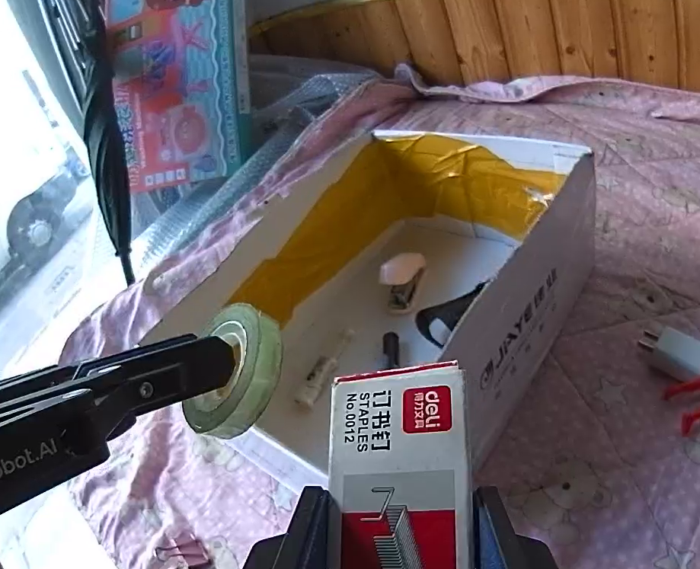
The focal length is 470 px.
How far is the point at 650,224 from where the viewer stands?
401 mm

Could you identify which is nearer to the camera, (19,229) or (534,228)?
(534,228)

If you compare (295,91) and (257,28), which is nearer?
(295,91)

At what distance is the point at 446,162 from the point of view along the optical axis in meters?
0.426

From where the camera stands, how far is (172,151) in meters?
0.830

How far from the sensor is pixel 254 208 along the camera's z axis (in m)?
0.702

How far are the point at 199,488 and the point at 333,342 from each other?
176 millimetres

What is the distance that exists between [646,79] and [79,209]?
15.294 feet

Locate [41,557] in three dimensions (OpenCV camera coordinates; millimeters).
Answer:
(-1282, 987, 1341)

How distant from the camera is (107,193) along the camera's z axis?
0.700m

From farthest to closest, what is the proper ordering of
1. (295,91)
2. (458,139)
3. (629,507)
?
(295,91), (458,139), (629,507)

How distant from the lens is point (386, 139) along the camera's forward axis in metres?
0.453

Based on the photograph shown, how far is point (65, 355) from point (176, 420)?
10.20 inches

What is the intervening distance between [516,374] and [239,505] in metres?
0.230

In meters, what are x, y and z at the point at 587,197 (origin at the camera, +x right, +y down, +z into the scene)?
(0.177, -0.073, 0.323)

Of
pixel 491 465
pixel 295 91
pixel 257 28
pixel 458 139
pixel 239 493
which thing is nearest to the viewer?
pixel 491 465

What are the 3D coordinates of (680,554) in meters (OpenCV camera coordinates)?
(0.195, 0.150, 0.190)

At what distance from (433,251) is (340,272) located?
0.096 metres

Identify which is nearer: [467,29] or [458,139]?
[458,139]

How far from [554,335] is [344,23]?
29.85 inches

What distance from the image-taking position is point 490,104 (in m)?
0.696

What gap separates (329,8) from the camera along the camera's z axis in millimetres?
816

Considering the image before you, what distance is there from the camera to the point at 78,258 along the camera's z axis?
3.687m
